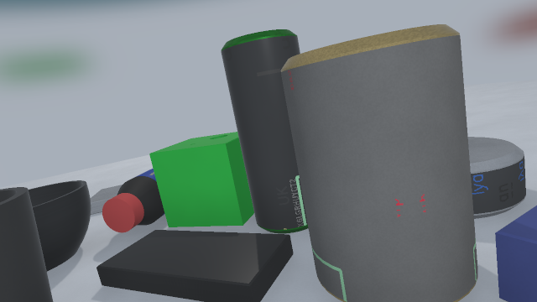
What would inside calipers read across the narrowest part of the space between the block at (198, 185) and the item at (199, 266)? 0.032m
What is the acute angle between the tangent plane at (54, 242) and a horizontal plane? 68 degrees
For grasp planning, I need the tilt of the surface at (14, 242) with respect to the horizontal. 85 degrees
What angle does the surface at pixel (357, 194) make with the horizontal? 90 degrees
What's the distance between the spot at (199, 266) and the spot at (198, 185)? 0.093m
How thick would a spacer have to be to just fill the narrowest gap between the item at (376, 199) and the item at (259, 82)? 0.032m
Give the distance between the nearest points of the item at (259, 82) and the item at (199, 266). 0.022m
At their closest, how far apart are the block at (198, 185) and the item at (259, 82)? 0.011m
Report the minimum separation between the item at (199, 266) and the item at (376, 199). 0.019m
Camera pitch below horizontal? 10 degrees
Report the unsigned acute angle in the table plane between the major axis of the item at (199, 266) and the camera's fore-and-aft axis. 62 degrees
